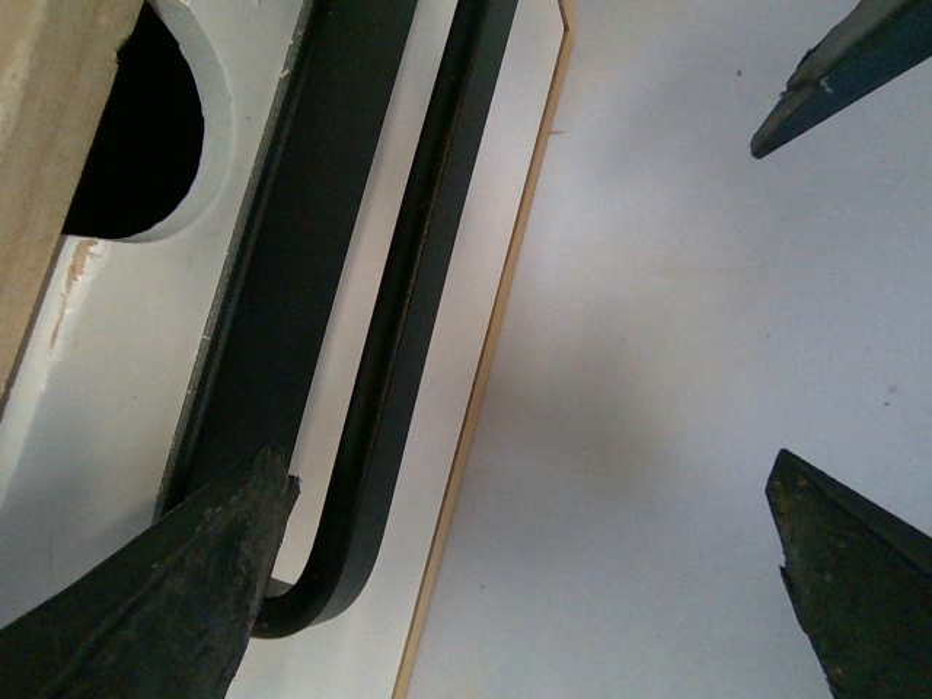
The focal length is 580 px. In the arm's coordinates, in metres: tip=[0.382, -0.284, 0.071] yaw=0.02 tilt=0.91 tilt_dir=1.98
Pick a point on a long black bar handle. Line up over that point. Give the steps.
Long black bar handle: at (391, 335)
Where the gripper would land: (647, 513)
Offset right in the image ≈ -0.018 m
Offset up in the image ≈ 0.025 m
Image right, in the arm's axes = (cos(yaw), sin(yaw)) = (cos(0.02), sin(0.02)) = (1.000, 0.020)
Image up, in the arm's axes = (-sin(yaw), cos(yaw)) = (-0.020, 1.000)
Move = offset right × image right + offset up × image up = -0.018 × (1.000, 0.020) + 0.025 × (-0.020, 1.000) = (-0.018, 0.025) m
Goal = tip + move = (0.382, -0.284) + (-0.018, 0.025) = (0.364, -0.259) m
Length of the move = √((-0.018)² + 0.025²) = 0.031 m
Lined up before the move (within 0.02 m)? 0.031 ≥ 0.02, so no
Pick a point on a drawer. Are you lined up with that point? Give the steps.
Drawer: at (469, 278)
Where the gripper would land: (647, 513)
Offset right in the image ≈ -0.056 m
Offset up in the image ≈ 0.092 m
Image right, in the arm's axes = (cos(yaw), sin(yaw)) = (cos(0.02), sin(0.02)) = (1.000, 0.020)
Image up, in the arm's axes = (-sin(yaw), cos(yaw)) = (-0.020, 1.000)
Move = offset right × image right + offset up × image up = -0.056 × (1.000, 0.020) + 0.092 × (-0.020, 1.000) = (-0.058, 0.091) m
Goal = tip + move = (0.382, -0.284) + (-0.058, 0.091) = (0.324, -0.193) m
Length of the move = √((-0.058)² + 0.091²) = 0.108 m
Lined up (within 0.02 m)? 0.108 ≥ 0.02, so no
